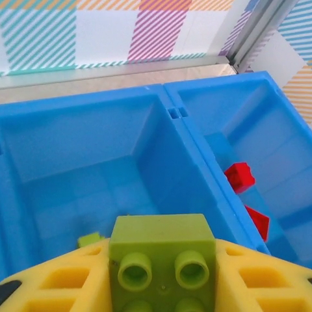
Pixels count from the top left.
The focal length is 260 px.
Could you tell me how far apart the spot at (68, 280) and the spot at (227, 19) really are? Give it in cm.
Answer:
approximately 50.1 centimeters
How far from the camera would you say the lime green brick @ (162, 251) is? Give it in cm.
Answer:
approximately 7.4 centimeters
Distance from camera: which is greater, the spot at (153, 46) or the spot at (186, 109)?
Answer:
the spot at (153, 46)
